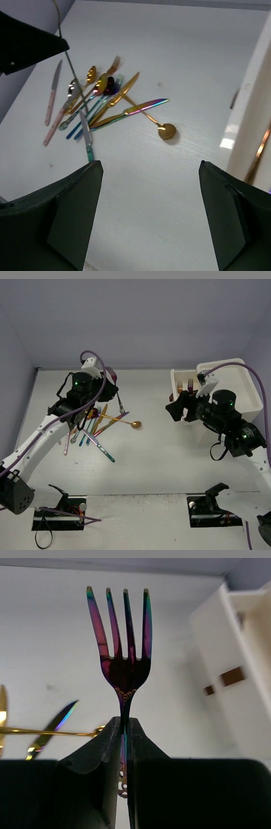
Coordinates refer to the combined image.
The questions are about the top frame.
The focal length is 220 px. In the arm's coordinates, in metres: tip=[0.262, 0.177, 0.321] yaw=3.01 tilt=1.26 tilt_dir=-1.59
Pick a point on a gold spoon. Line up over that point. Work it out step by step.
Gold spoon: pixel (167, 132)
Where the gripper would land: (205, 204)
Offset right in the image: about -0.066 m
Offset up in the image: about 0.153 m
Image right, in the arm's axes = (cos(yaw), sin(yaw)) = (cos(3.01), sin(3.01)) = (-0.991, 0.131)
Image up, in the arm's axes = (-sin(yaw), cos(yaw)) = (-0.131, -0.991)
Move = offset right * image right + offset up * image up = -0.066 * (-0.991, 0.131) + 0.153 * (-0.131, -0.991) = (0.045, -0.160) m
New position = tip + move = (0.262, 0.177) + (0.045, -0.160) = (0.307, 0.017) m
Length of the move = sqrt(0.045^2 + (-0.160)^2) = 0.166 m
Lined up already (within 0.02 m)? 0.166 >= 0.02, so no
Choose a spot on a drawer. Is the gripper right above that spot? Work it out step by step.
Drawer: pixel (253, 96)
Where the gripper would land: (205, 204)
Offset right in the image: about 0.088 m
Offset up in the image: about 0.103 m
Image right, in the arm's axes = (cos(yaw), sin(yaw)) = (cos(3.01), sin(3.01)) = (-0.991, 0.131)
Image up, in the arm's axes = (-sin(yaw), cos(yaw)) = (-0.131, -0.991)
Move = offset right * image right + offset up * image up = 0.088 * (-0.991, 0.131) + 0.103 * (-0.131, -0.991) = (-0.101, -0.091) m
New position = tip + move = (0.262, 0.177) + (-0.101, -0.091) = (0.161, 0.086) m
Length of the move = sqrt((-0.101)^2 + (-0.091)^2) = 0.136 m
Lined up (within 0.02 m)? 0.136 >= 0.02, so no
